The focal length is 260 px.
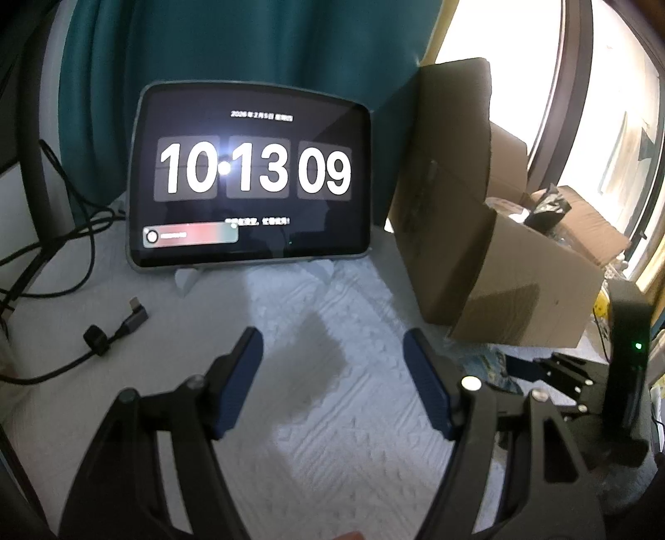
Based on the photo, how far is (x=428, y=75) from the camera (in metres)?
0.203

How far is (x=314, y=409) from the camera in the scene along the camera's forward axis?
152 mm

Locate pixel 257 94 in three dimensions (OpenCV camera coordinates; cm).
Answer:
(-7.1, -16.9, 19.7)

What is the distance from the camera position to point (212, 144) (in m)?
0.191

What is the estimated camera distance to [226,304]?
0.200 metres

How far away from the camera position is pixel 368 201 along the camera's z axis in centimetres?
27.5

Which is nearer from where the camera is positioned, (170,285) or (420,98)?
(170,285)

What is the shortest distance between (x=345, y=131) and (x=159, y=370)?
0.915 feet

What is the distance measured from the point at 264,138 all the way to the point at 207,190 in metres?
0.072

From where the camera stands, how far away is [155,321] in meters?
0.166

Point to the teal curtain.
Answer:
[249,42]

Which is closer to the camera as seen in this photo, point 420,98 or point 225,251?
point 225,251

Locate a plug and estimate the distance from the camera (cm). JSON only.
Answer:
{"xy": [137, 317], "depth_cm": 15.6}

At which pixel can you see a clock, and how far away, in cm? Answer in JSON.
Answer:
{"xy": [249, 175], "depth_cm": 21.3}

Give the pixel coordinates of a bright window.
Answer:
[602, 104]

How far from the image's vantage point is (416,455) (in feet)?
0.442

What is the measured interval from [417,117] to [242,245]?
253 millimetres

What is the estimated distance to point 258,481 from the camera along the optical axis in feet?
0.344

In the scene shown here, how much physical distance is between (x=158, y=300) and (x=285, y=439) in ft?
0.497

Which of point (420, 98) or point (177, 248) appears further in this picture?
point (420, 98)

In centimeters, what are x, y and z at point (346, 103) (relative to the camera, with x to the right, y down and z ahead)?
(1.8, -18.3, 23.9)

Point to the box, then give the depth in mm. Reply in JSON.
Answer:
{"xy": [498, 270], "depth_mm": 170}
